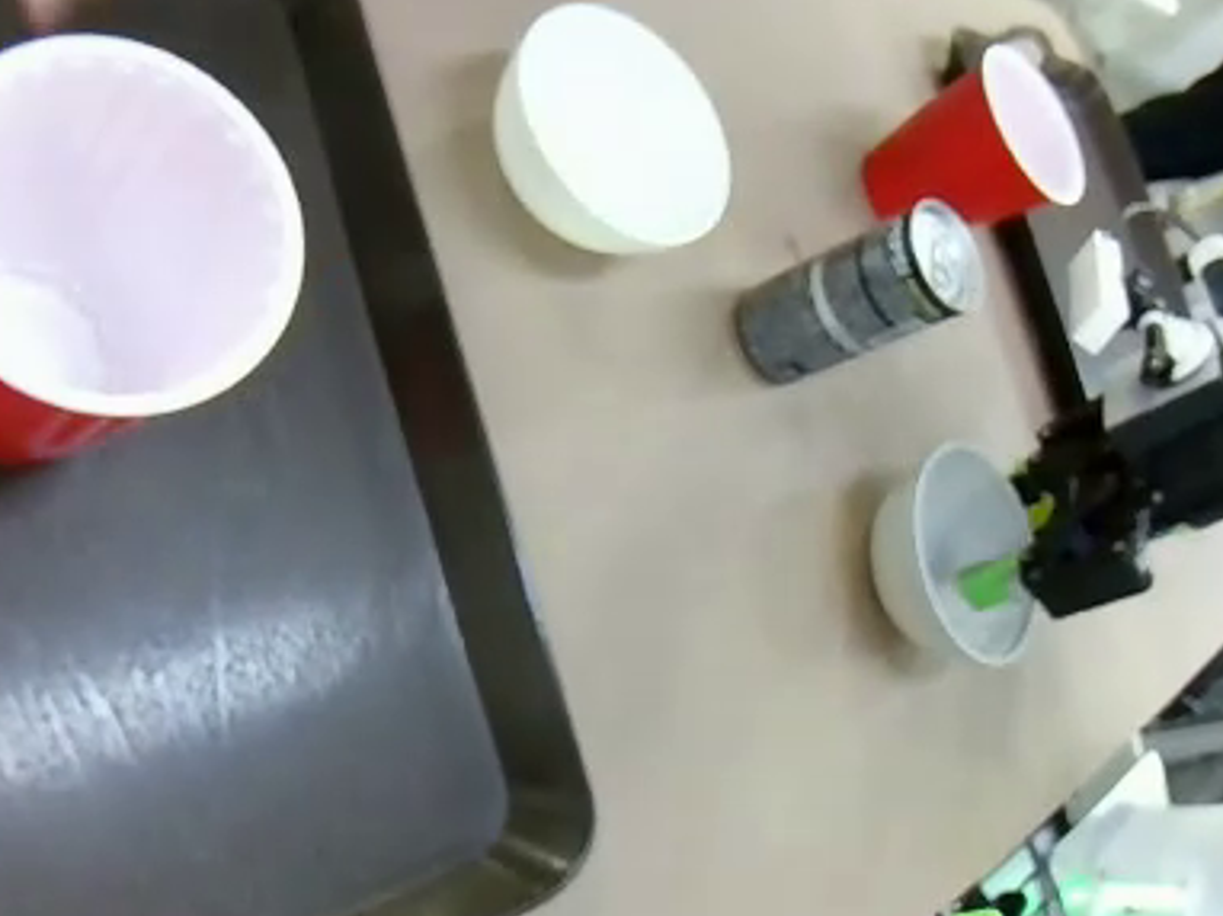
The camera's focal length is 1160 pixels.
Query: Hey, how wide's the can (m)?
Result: 0.049
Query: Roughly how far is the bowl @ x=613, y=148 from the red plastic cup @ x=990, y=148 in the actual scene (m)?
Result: 0.240
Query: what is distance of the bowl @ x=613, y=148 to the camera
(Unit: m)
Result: 0.497
